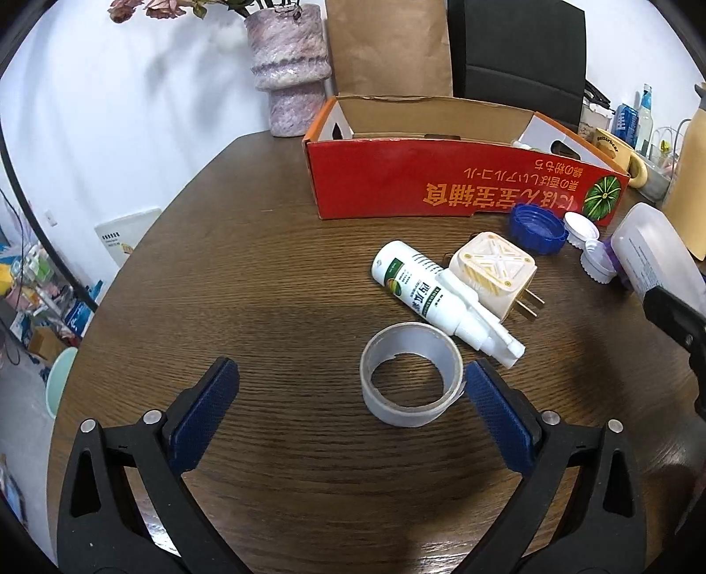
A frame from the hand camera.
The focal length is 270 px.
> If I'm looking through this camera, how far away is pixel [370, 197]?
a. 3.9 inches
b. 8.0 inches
b.
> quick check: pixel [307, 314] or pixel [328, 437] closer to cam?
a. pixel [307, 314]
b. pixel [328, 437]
b.
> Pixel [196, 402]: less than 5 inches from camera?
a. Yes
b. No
a.
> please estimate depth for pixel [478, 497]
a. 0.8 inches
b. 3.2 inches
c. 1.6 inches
b.
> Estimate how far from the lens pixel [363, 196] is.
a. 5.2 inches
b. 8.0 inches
b.
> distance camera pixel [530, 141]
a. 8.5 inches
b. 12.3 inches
b.
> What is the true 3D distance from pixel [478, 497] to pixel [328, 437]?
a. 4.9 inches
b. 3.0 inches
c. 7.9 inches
b.
